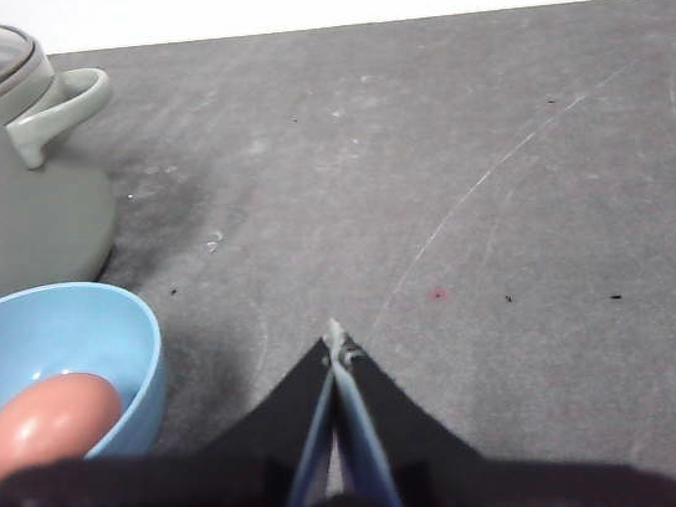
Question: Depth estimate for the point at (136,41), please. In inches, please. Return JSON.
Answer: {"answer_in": 31.4}

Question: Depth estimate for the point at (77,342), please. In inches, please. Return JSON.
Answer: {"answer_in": 10.9}

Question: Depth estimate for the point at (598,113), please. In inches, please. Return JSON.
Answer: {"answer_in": 17.8}

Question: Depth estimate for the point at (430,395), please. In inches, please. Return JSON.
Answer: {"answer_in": 10.2}

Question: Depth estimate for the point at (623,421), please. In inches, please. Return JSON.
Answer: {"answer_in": 9.3}

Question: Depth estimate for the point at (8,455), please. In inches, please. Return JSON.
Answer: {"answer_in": 8.7}

